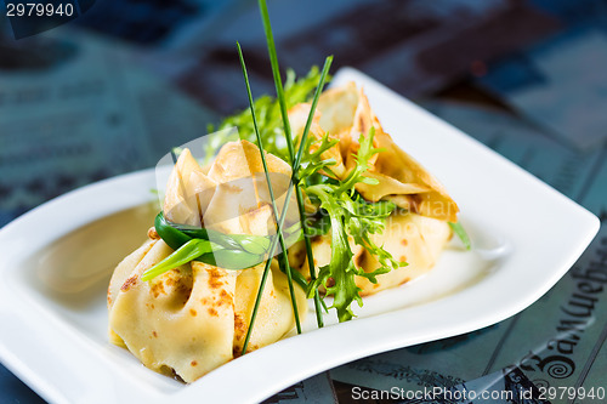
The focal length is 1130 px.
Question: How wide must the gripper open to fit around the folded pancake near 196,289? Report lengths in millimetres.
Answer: 66 millimetres

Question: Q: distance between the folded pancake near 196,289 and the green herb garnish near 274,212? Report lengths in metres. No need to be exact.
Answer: 0.04 metres

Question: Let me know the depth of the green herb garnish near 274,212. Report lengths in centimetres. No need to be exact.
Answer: 42 centimetres

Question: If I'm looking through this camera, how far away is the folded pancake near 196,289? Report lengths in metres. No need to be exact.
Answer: 0.41 metres

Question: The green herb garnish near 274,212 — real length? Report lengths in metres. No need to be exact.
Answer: 0.11 metres

